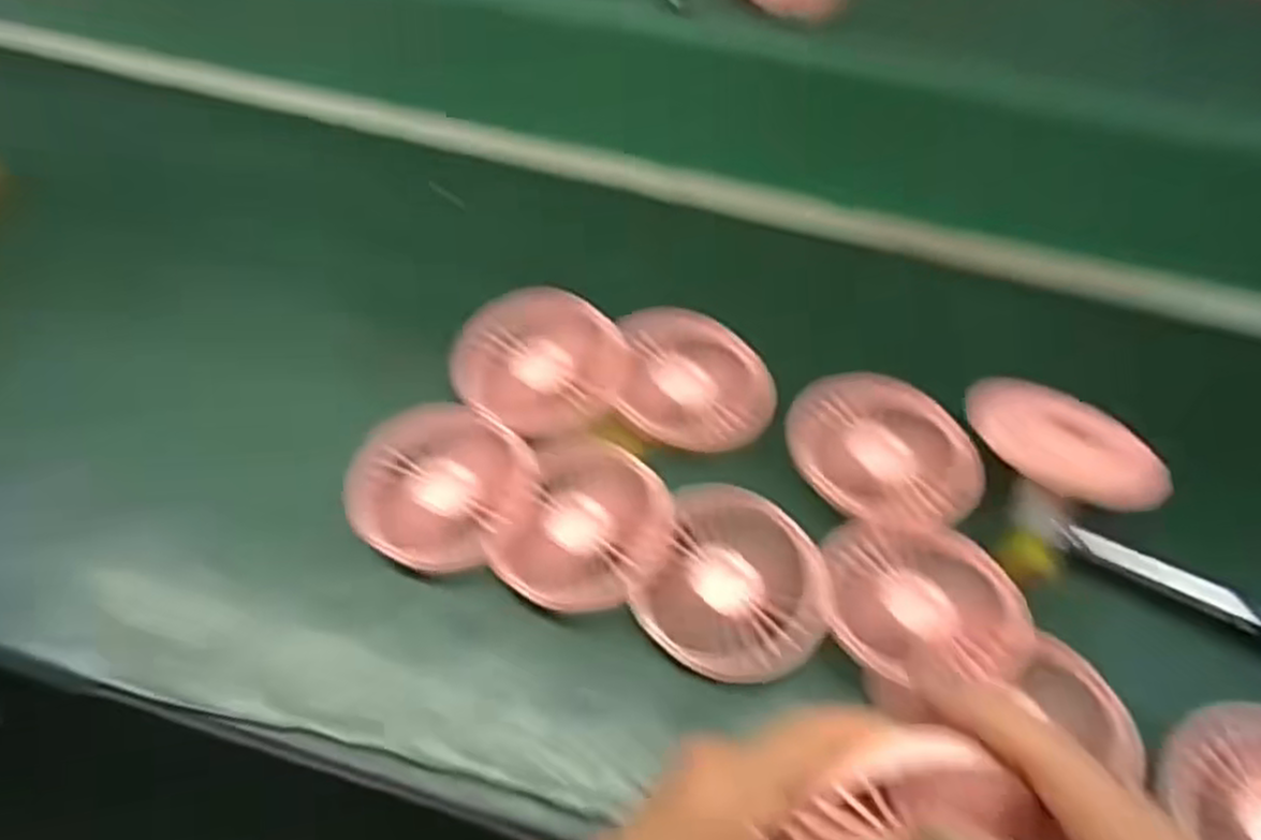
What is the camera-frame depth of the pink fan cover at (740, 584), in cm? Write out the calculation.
Opposite edges: (730, 485), (730, 685)
True span across the view ≈ 9.6 cm
Apparent span = 685 − 485 = 200 px
Focal length ≈ 820 px
Depth = focal length × true span / apparent span = 820 × 9.6 / 200 = 39.4 cm
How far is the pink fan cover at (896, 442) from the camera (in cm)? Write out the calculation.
Opposite edges: (788, 450), (978, 451)
True span across the view ≈ 10.2 cm
Apparent span = √((978 − 788)² + (451 − 450)²) = 190 px
Depth = focal length × true span / apparent span = 820 × 10.2 / 190 = 44.0 cm
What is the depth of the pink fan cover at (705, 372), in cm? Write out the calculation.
Opposite edges: (614, 401), (777, 401)
True span across the view ≈ 9.2 cm
Apparent span = 777 − 614 = 163 px
Depth = focal length × true span / apparent span = 820 × 9.2 / 163 = 46.3 cm
